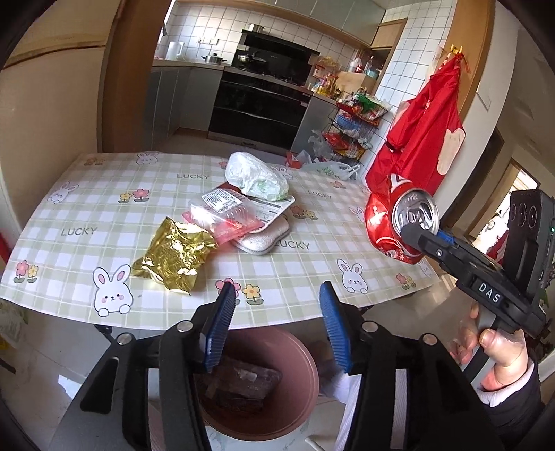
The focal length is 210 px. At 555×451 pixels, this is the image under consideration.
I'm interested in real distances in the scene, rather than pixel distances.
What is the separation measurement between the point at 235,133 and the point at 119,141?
150.8 cm

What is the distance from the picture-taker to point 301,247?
0.474 meters

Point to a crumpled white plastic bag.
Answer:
[257,177]

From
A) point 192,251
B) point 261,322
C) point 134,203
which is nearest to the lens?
point 261,322

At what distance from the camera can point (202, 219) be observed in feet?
1.313

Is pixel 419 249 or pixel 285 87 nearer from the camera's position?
pixel 419 249

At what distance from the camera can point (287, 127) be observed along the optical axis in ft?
6.666

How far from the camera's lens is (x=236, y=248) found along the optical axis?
0.408 metres

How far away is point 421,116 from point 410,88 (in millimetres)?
662

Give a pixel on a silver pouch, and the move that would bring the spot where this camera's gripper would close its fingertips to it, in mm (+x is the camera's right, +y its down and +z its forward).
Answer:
(264, 239), offset (-23, -17, 287)

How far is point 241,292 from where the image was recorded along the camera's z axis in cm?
34.0

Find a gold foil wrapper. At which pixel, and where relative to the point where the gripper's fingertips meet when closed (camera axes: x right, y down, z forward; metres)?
[173,257], offset (-0.171, 0.010, 0.196)

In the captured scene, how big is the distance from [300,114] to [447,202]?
1.598 metres

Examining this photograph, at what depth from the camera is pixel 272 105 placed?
73.19 inches

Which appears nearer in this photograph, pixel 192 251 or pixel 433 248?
pixel 433 248

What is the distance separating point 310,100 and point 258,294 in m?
2.061

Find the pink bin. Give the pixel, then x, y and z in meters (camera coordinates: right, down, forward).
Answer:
(305, 378), at (0.063, 0.317, 0.375)

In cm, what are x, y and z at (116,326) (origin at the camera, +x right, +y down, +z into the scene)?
(-22.7, 13.6, 21.7)

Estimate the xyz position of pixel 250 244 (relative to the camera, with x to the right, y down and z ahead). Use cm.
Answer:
(-4.8, 2.6, 40.1)

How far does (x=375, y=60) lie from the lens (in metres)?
1.463

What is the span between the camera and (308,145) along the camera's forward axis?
5.726ft

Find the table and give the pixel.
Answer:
[80,208]
